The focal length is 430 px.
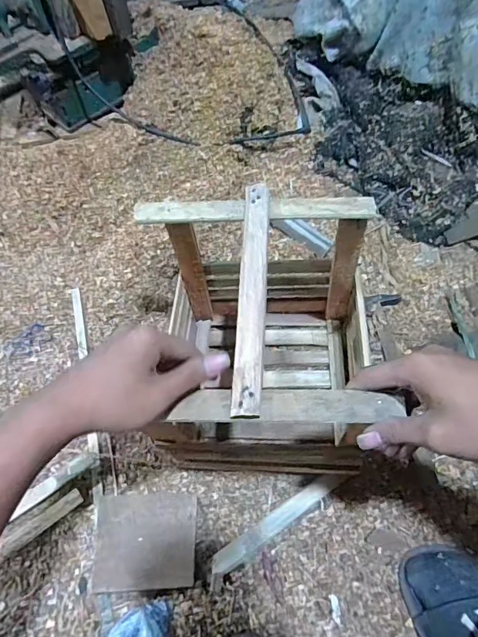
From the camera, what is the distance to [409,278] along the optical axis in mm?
713

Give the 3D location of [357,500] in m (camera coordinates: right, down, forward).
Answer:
(0.154, 0.238, 0.559)

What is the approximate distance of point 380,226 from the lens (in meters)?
0.751

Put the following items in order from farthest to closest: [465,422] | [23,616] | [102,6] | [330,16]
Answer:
1. [330,16]
2. [102,6]
3. [23,616]
4. [465,422]

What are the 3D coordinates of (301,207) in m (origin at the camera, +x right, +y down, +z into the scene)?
(0.065, -0.116, 0.446)

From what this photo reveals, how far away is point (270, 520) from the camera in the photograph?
552 mm

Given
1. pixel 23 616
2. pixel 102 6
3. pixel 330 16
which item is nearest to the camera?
pixel 23 616

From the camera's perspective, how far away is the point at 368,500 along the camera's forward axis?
557 mm

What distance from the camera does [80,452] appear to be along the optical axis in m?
0.590

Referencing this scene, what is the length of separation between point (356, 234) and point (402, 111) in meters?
0.413

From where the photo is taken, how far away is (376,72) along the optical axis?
76.5 centimetres

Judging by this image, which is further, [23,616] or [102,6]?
[102,6]

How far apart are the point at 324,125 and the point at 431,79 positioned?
179 millimetres

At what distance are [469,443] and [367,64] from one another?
73.4cm

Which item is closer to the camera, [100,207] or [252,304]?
[252,304]

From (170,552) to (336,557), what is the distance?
8.01 inches

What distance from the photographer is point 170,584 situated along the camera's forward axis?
0.491m

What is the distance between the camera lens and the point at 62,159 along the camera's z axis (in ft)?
2.462

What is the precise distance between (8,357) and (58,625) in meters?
0.370

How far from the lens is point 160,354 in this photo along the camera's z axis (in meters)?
0.343

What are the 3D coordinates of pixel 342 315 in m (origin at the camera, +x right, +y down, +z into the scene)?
(0.157, -0.005, 0.650)

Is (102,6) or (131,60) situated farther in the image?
(131,60)

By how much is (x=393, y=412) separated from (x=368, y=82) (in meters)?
0.670
